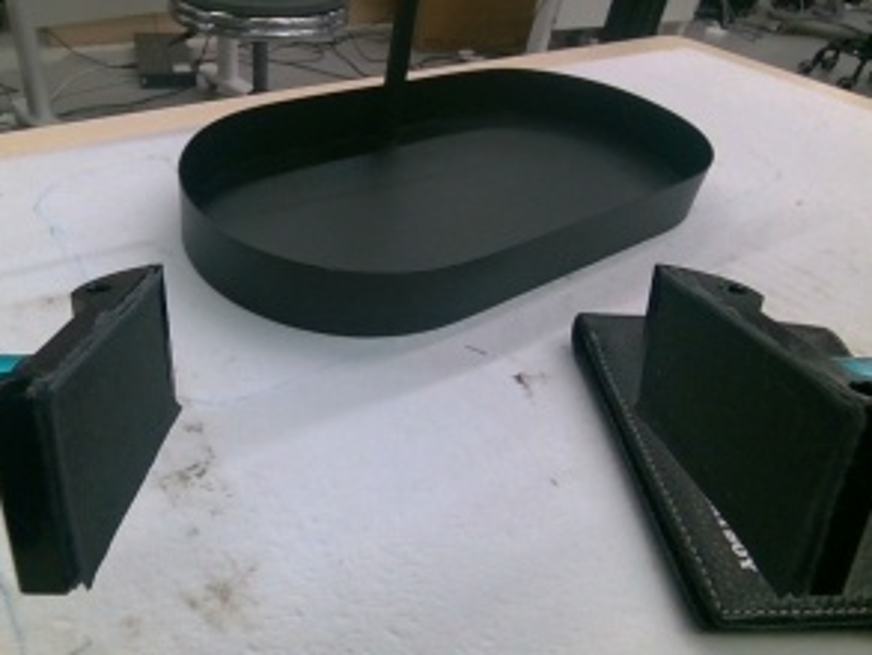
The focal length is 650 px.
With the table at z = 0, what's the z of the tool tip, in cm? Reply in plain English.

The tips are 8.7 centimeters up.

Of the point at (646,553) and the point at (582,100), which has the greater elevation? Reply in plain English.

The point at (582,100) is higher.

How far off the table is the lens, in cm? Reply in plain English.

The camera is at 15.8 centimeters.

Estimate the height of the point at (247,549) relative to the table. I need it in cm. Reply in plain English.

Its height is 0.0 centimeters.

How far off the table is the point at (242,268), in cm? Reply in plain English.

It's 2.0 centimeters up.

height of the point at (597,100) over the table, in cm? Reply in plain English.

Its height is 3.0 centimeters.

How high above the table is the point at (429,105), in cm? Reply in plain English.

It's 2.3 centimeters up.

